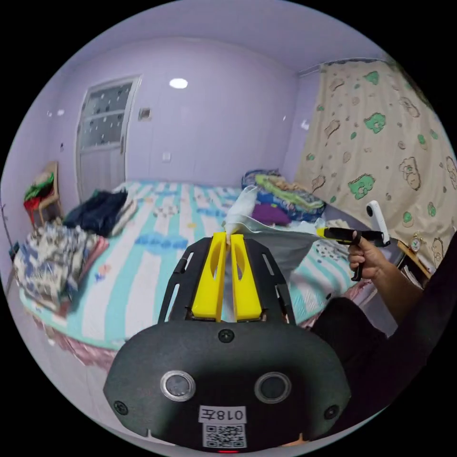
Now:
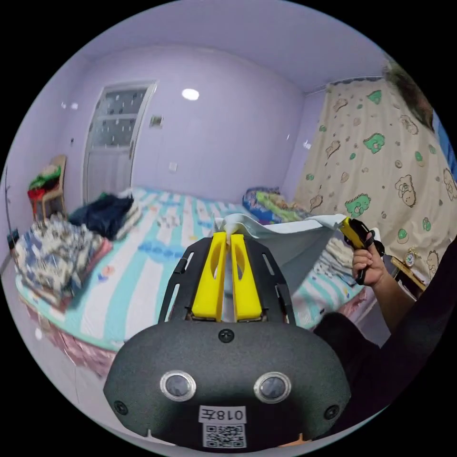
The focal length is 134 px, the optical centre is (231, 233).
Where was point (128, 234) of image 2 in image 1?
[124, 229]
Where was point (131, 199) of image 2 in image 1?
[125, 194]
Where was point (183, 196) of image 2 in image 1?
[180, 185]
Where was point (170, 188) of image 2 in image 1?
[165, 177]
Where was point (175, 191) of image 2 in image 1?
[171, 180]
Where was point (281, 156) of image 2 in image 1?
[279, 137]
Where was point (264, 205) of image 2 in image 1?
[265, 188]
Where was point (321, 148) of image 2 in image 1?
[319, 128]
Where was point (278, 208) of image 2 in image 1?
[279, 190]
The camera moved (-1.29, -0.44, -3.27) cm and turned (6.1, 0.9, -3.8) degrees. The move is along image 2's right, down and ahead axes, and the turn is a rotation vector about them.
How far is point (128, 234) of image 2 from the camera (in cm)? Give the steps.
In image 1: (124, 229)
Lens distortion: too large to triangulate
Estimated depth ≈ 57.0 cm
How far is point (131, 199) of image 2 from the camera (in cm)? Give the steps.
In image 1: (125, 194)
Lens distortion: too large to triangulate
Estimated depth ≈ 68.3 cm
